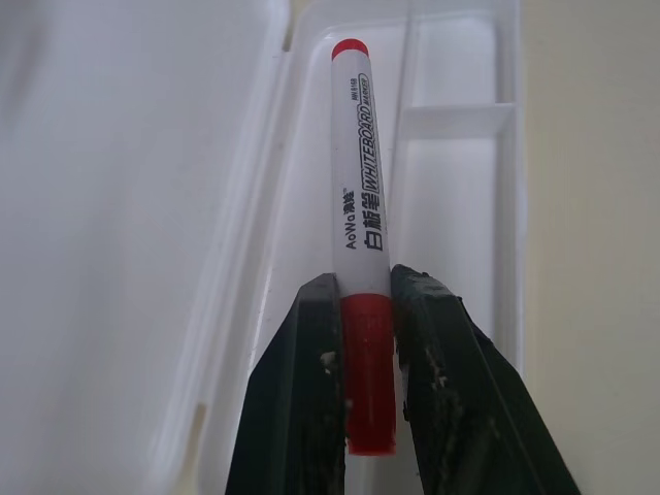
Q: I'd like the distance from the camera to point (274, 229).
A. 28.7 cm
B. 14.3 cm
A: B.
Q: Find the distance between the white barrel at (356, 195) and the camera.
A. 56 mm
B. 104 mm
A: B.
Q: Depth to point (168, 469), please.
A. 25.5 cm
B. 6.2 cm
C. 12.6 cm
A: C.
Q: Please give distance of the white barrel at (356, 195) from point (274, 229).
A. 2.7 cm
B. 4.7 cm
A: B.
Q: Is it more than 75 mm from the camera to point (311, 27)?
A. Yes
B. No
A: A.
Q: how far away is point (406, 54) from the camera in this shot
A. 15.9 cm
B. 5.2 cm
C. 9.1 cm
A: A.
